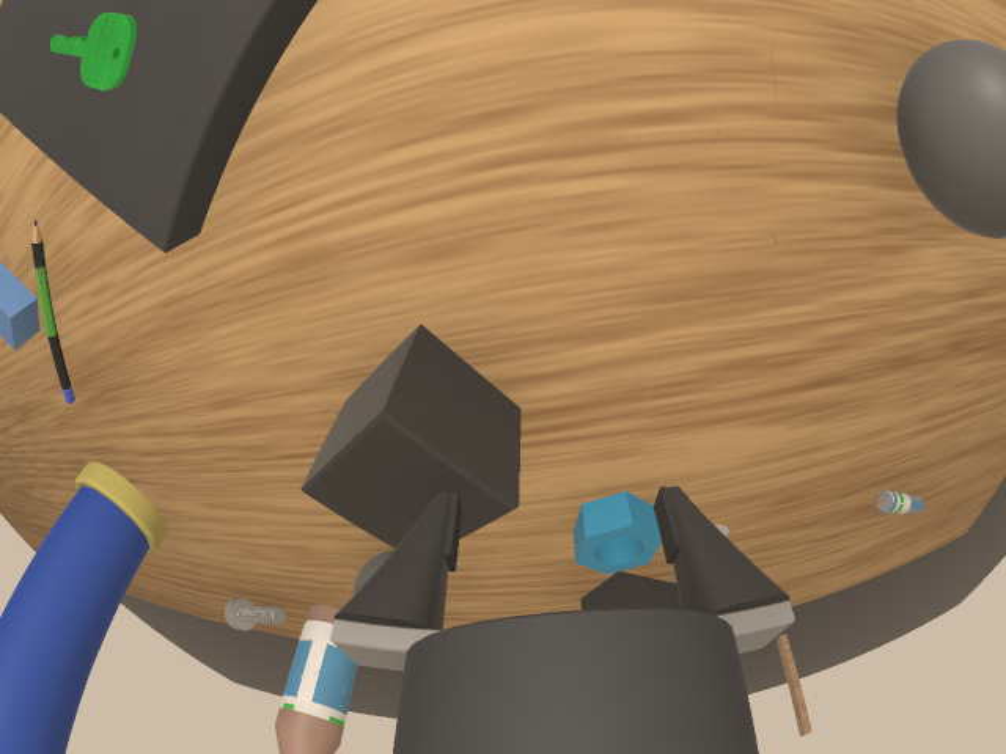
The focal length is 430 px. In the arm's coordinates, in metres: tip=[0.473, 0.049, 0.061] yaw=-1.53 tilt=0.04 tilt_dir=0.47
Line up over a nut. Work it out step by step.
Nut: pixel (615, 523)
Spot straight below the gripper: (552, 390)
Gap right in the image: about 0.031 m
Gap up in the image: about -0.061 m
Image right, in the arm's axes = (cos(yaw), sin(yaw)) = (cos(-1.53), sin(-1.53)) = (0.041, -0.999)
Image up, in the arm's axes = (-sin(yaw), cos(yaw)) = (0.999, 0.041)
Move = gap right * image right + gap up * image up = 0.031 * (0.041, -0.999) + (-0.061) * (0.999, 0.041) = (-0.060, -0.033) m
Goal = tip + move = (0.473, 0.049) + (-0.060, -0.033) = (0.413, 0.016) m
Length of the move = sqrt((-0.060)^2 + (-0.033)^2) = 0.068 m
Lined up already (within 0.02 m)? 0.068 >= 0.02, so no
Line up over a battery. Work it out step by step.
Battery: pixel (899, 503)
Spot straight below the gripper: (552, 390)
Gap right in the image: about 0.235 m
Gap up in the image: about -0.085 m
Image right, in the arm's axes = (cos(yaw), sin(yaw)) = (cos(-1.53), sin(-1.53)) = (0.041, -0.999)
Image up, in the arm's axes = (-sin(yaw), cos(yaw)) = (0.999, 0.041)
Move = gap right * image right + gap up * image up = 0.235 * (0.041, -0.999) + (-0.085) * (0.999, 0.041) = (-0.075, -0.238) m
Goal = tip + move = (0.473, 0.049) + (-0.075, -0.238) = (0.398, -0.189) m
Length of the move = sqrt((-0.075)^2 + (-0.238)^2) = 0.250 m
Lined up already (within 0.02 m)? 0.250 >= 0.02, so no
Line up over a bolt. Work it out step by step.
Bolt: pixel (252, 614)
Spot straight below the gripper: (552, 390)
Gap right in the image: about -0.242 m
Gap up in the image: about -0.226 m
Image right, in the arm's axes = (cos(yaw), sin(yaw)) = (cos(-1.53), sin(-1.53)) = (0.041, -0.999)
Image up, in the arm's axes = (-sin(yaw), cos(yaw)) = (0.999, 0.041)
Move = gap right * image right + gap up * image up = -0.242 * (0.041, -0.999) + (-0.226) * (0.999, 0.041) = (-0.236, 0.232) m
Goal = tip + move = (0.473, 0.049) + (-0.236, 0.232) = (0.237, 0.281) m
Length of the move = sqrt((-0.236)^2 + 0.232^2) = 0.331 m
Lined up already (within 0.02 m)? 0.331 >= 0.02, so no
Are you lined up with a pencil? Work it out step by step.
Pencil: pixel (49, 313)
Spot straight below the gripper: (552, 390)
Gap right in the image: about -0.272 m
Gap up in the image: about 0.054 m
Image right, in the arm's axes = (cos(yaw), sin(yaw)) = (cos(-1.53), sin(-1.53)) = (0.041, -0.999)
Image up, in the arm's axes = (-sin(yaw), cos(yaw)) = (0.999, 0.041)
Move = gap right * image right + gap up * image up = -0.272 * (0.041, -0.999) + 0.054 * (0.999, 0.041) = (0.043, 0.274) m
Goal = tip + move = (0.473, 0.049) + (0.043, 0.274) = (0.516, 0.323) m
Length of the move = sqrt(0.043^2 + 0.274^2) = 0.277 m
Lined up (within 0.02 m)? 0.277 >= 0.02, so no
